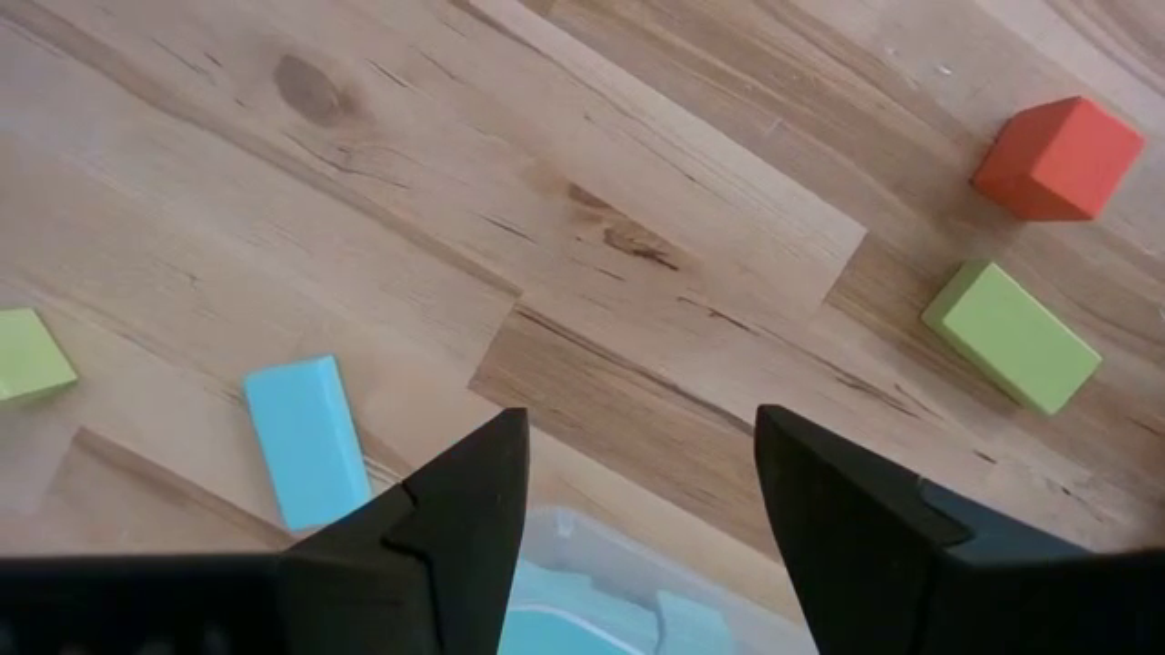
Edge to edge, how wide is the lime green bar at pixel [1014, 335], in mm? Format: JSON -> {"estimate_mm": 32}
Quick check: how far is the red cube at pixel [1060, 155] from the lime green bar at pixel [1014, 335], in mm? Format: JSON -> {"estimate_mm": 65}
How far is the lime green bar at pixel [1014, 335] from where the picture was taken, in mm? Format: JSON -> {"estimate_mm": 219}
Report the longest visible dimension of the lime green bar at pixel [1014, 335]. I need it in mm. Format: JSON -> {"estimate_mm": 64}
